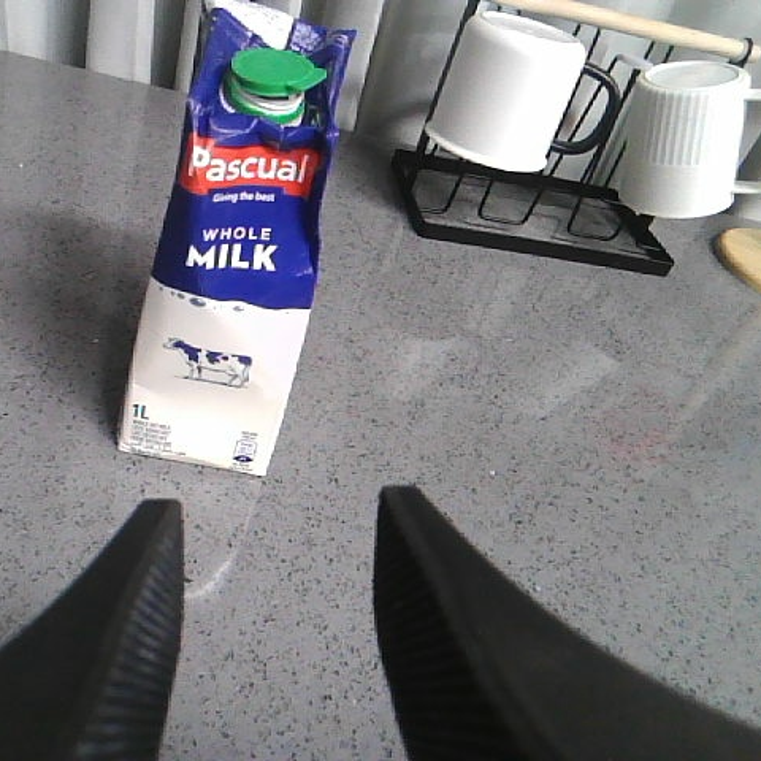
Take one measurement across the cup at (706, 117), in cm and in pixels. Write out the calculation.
True size ≈ 11.5 cm
Endpoints: (687, 217), (718, 62)
Apparent size = √((718 − 687)² + (217 − 62)²) = 158 px
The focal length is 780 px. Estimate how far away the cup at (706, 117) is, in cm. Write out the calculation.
Depth = focal length × true size / apparent size = 780 × 11.5 / 158 = 56.8 cm
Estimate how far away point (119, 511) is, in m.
0.349
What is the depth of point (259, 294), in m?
0.312
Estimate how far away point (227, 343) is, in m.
0.325
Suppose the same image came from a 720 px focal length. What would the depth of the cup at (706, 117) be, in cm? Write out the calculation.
Depth = focal length × true size / apparent size = 720 × 11.5 / 158 = 52.4 cm
